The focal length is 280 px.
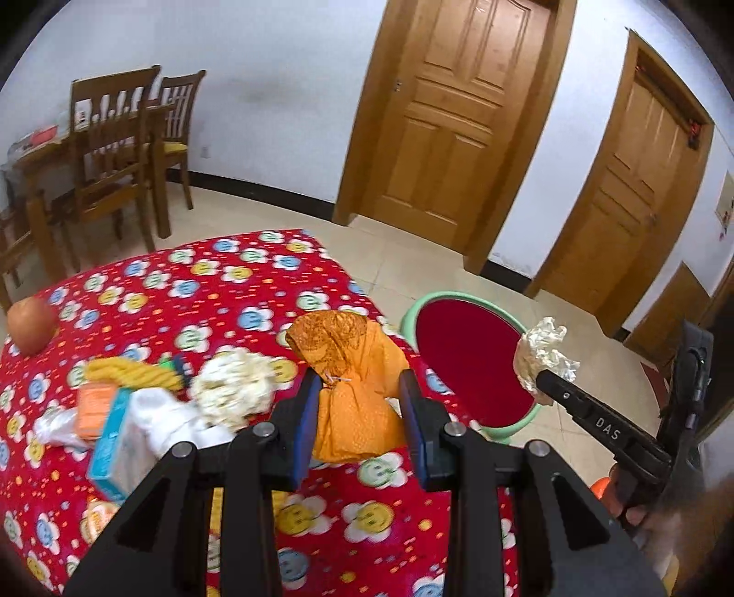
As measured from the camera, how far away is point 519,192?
1301 millimetres

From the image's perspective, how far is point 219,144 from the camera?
1582mm

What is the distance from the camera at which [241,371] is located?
0.192m

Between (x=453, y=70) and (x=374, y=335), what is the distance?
1801 millimetres

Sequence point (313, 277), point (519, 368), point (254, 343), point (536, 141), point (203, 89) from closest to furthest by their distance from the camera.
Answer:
1. point (519, 368)
2. point (254, 343)
3. point (313, 277)
4. point (536, 141)
5. point (203, 89)

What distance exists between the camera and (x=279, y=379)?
245mm

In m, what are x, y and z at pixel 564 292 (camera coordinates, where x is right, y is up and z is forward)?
(1.511, 0.086, 1.736)

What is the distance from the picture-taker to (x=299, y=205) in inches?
68.16

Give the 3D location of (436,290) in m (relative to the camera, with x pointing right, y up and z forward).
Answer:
(0.382, 0.074, 1.453)

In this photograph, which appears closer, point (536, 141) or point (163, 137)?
point (163, 137)

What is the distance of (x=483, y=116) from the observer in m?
1.283

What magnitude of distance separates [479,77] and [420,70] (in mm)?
350

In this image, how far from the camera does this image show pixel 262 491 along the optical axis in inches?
2.01

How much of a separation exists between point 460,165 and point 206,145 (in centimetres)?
178.1

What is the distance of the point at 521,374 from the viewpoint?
219mm

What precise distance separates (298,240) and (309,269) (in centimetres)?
7.7

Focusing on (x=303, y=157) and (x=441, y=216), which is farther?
(x=441, y=216)
